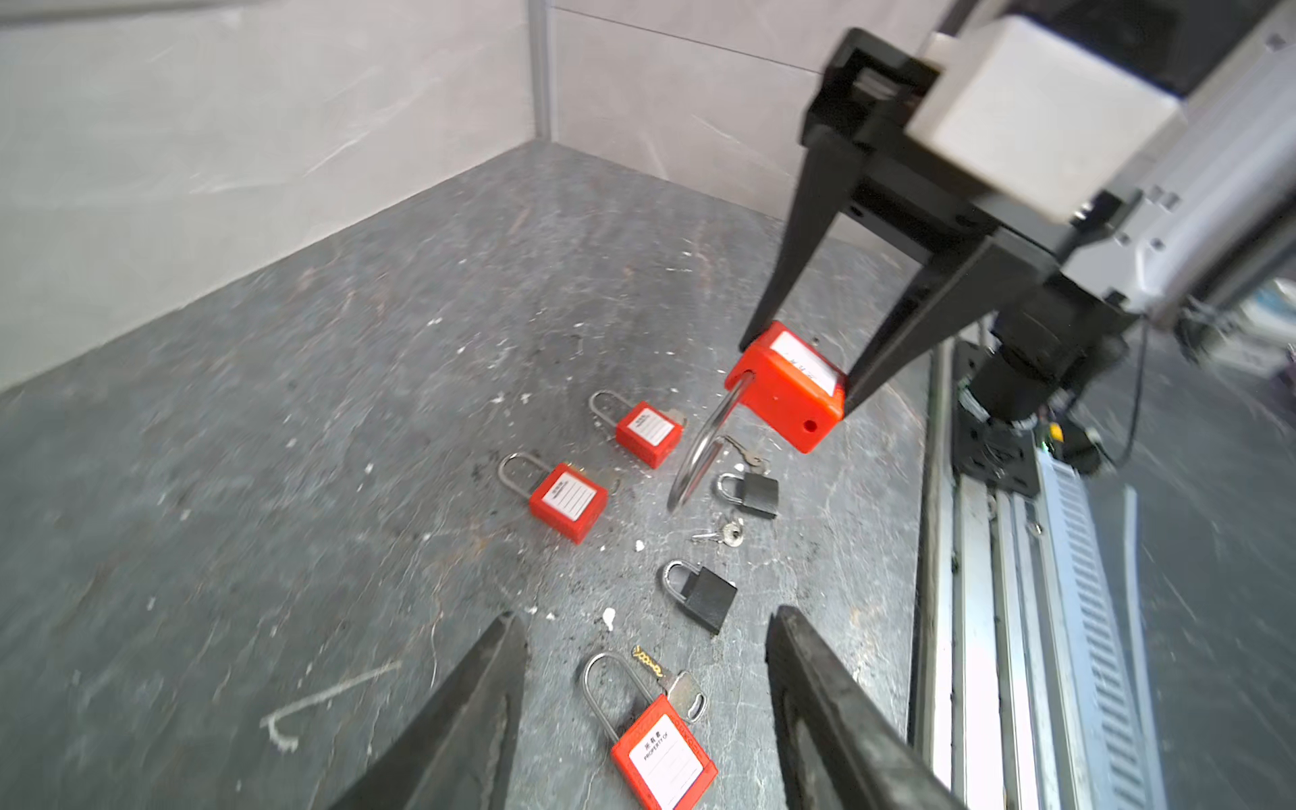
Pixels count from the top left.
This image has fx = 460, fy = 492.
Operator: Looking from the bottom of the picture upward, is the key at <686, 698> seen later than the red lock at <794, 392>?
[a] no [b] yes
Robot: [a] no
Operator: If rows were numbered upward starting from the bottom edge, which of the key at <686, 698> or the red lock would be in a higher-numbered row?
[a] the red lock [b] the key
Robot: [a] the red lock
